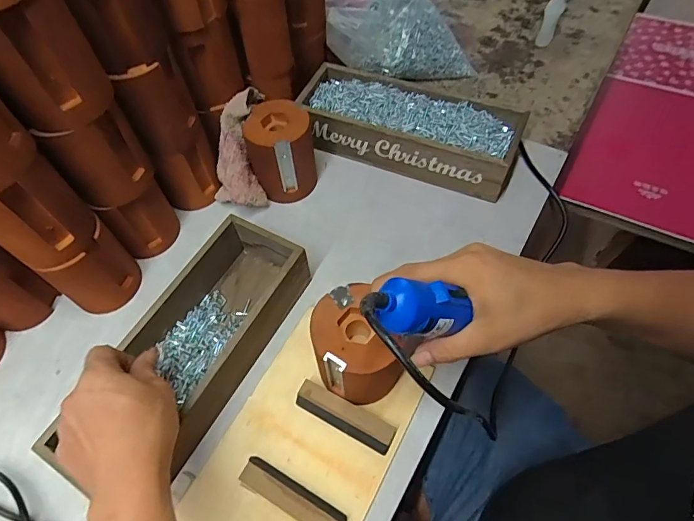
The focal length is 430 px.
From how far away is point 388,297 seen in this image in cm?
28.7

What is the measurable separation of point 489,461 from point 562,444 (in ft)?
0.26

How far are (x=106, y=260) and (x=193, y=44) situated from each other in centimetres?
24.3

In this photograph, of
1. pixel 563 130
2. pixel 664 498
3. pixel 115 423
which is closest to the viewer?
pixel 664 498

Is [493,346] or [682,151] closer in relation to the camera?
[493,346]

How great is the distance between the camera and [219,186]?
1.814ft

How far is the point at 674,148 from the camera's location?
0.91 m

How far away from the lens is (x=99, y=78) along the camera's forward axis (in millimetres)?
370

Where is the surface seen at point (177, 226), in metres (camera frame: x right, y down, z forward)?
(-0.217, -0.044, 0.538)

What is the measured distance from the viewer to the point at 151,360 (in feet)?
1.21

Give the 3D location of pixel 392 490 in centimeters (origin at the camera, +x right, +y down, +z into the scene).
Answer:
(3.9, 20.1, 38.2)

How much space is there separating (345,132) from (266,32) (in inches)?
5.86

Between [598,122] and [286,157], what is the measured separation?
719 millimetres

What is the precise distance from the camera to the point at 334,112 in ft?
1.84

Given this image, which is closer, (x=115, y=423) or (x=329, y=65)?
(x=115, y=423)

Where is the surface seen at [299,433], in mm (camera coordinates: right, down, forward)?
(-45, 160, 400)

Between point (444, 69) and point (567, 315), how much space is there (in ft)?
1.58

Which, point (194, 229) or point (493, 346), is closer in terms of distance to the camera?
point (493, 346)

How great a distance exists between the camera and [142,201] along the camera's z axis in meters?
0.46

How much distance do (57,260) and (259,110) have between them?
0.27 m

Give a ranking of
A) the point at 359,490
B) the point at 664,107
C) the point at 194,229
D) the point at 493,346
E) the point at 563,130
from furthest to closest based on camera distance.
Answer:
the point at 664,107 → the point at 563,130 → the point at 194,229 → the point at 359,490 → the point at 493,346

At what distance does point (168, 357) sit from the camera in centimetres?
42.7

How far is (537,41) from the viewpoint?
0.70 m
